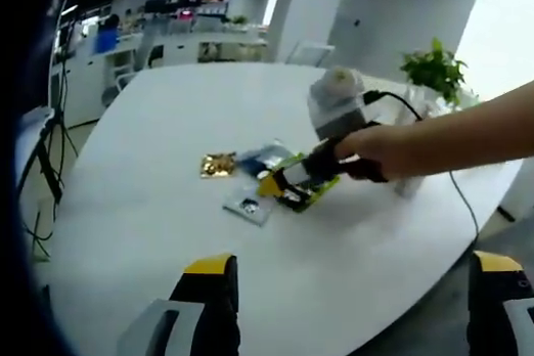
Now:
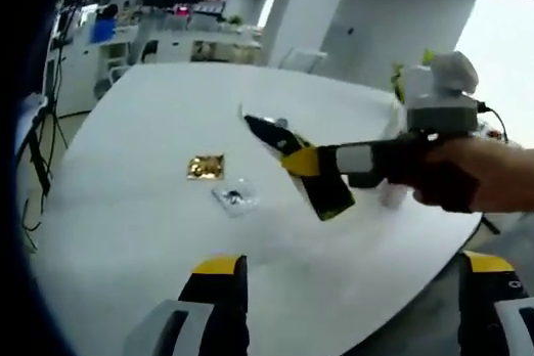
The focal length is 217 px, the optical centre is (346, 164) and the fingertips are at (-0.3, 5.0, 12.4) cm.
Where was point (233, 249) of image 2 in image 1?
[242, 248]
